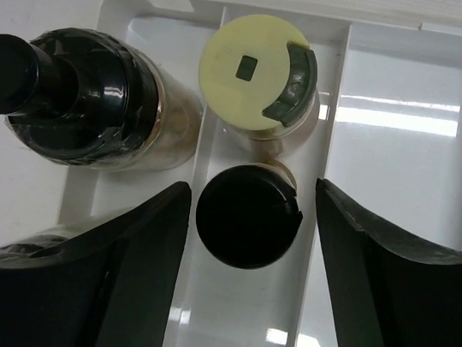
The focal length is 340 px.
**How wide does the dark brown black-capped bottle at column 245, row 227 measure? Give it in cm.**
Roughly 3.8 cm.

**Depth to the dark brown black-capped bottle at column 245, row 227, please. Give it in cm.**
Roughly 12.4 cm.

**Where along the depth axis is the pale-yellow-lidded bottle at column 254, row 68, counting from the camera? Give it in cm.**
Roughly 12.9 cm.

